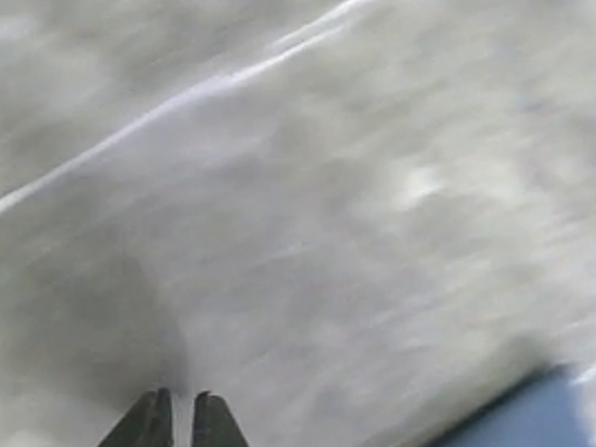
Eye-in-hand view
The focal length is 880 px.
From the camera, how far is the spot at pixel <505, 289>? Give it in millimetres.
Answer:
Maybe 177 millimetres.
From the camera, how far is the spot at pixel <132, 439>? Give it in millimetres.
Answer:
Maybe 114 millimetres.
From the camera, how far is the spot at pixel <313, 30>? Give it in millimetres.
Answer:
Maybe 129 millimetres.
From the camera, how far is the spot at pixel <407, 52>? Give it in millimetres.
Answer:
Maybe 138 millimetres.
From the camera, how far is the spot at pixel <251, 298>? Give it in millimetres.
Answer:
Maybe 148 millimetres.
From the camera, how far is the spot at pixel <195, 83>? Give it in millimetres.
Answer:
Maybe 124 millimetres.
